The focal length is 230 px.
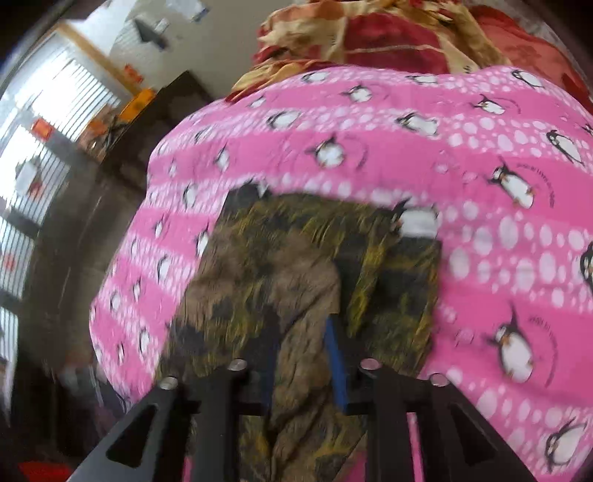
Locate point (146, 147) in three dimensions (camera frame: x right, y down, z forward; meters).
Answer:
(-1.028, -0.752, 1.148)

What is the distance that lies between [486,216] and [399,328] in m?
0.110

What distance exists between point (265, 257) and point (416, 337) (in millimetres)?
139

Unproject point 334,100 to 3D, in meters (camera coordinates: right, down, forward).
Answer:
(0.051, -0.219, 0.257)

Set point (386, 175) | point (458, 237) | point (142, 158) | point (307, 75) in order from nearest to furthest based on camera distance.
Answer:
point (458, 237) < point (386, 175) < point (307, 75) < point (142, 158)

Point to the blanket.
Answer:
(500, 230)

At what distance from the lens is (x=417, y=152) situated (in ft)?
0.561

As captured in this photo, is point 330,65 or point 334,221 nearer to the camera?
point 334,221

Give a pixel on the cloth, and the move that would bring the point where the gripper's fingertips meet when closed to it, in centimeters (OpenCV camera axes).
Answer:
(296, 281), offset (-0.2, -1.9, 3.9)

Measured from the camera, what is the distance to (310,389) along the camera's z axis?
133 millimetres

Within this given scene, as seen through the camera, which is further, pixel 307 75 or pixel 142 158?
pixel 142 158

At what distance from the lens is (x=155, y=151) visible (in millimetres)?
468

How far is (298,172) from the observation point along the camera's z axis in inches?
8.92

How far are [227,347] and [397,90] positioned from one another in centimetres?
35.8

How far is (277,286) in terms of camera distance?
0.175 m

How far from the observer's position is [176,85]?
106.5 cm

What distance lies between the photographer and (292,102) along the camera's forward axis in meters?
0.290

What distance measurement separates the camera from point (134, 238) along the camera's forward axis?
0.449 m

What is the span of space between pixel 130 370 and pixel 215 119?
51.0cm
